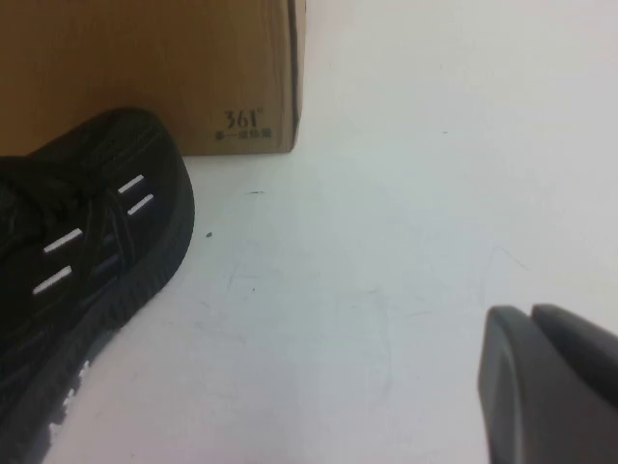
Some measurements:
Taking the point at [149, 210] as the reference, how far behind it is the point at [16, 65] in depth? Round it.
7 centimetres
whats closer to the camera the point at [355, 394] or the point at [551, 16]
the point at [355, 394]
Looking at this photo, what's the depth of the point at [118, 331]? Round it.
28 centimetres
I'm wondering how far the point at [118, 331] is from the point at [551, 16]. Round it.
52 centimetres
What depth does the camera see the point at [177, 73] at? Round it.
37 centimetres
